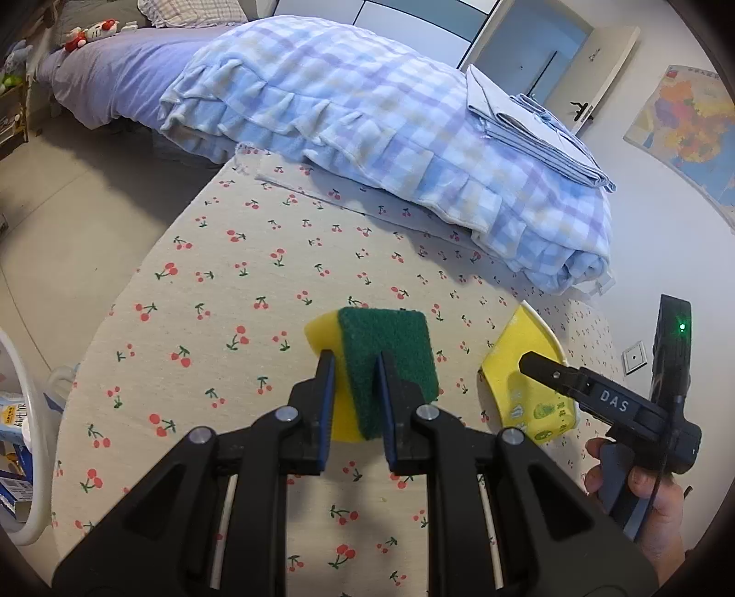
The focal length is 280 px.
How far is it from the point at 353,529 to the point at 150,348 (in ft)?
0.541

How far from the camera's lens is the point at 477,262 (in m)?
0.339

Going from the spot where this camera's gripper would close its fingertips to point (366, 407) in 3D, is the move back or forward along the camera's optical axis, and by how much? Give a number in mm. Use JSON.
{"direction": "back", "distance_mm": 21}

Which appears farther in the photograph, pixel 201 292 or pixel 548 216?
pixel 548 216

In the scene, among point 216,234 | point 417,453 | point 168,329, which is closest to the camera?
point 417,453

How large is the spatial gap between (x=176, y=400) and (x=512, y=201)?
1.148ft

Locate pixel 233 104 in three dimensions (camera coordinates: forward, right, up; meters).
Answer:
(0.270, -0.152, 0.228)

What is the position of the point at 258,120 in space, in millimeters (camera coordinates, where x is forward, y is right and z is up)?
(283, -117, 204)

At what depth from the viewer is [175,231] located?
0.195 metres

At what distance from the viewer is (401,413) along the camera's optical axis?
0.078 metres

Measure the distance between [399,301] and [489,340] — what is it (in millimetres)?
110

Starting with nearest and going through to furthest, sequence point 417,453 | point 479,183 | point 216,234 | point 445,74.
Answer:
point 417,453, point 216,234, point 479,183, point 445,74

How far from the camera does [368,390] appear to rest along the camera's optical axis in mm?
113

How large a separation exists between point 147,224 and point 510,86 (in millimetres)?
4064

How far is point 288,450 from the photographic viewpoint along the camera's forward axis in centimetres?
6.5

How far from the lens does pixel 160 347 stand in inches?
5.62

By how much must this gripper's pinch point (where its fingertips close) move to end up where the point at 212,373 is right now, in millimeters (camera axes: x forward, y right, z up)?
(19, -86, -16)

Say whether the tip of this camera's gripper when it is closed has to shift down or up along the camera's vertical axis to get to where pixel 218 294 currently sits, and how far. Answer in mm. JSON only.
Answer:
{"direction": "up", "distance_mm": 31}

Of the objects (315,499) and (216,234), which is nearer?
(315,499)

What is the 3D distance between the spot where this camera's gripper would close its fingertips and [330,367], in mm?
28

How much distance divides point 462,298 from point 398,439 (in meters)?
0.241

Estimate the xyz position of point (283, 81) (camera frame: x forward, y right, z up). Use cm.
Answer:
(26.6, -8.8, 25.2)

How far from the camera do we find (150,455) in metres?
0.104

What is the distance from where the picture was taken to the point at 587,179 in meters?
0.250

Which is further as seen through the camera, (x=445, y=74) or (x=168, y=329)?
(x=445, y=74)

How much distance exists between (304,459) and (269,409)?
0.101m

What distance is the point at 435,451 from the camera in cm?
6.2
